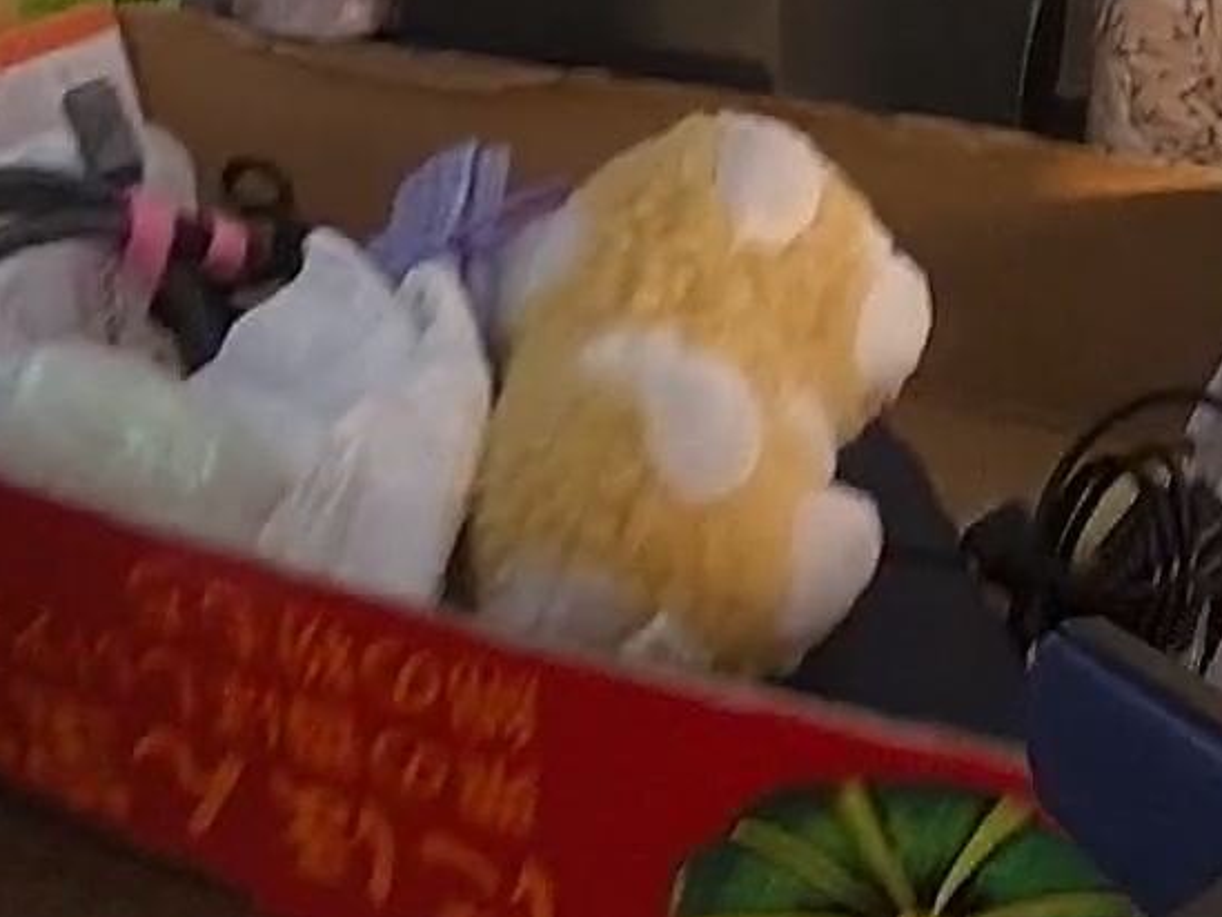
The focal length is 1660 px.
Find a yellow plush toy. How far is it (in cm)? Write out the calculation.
Pixel: (717, 308)
Edge pixels: (507, 358), (872, 415)
Size in the image = √((872 − 507)² + (415 − 358)²) = 369 px
True size ≈ 5.9 cm
Depth = focal length × true size ÷ size in the image = 1660 × 5.9 ÷ 369 = 26.5 cm
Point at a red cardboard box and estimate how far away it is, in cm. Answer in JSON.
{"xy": [470, 811], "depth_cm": 20.3}
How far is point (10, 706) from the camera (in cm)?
23.9
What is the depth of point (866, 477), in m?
0.311
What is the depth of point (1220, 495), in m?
0.272
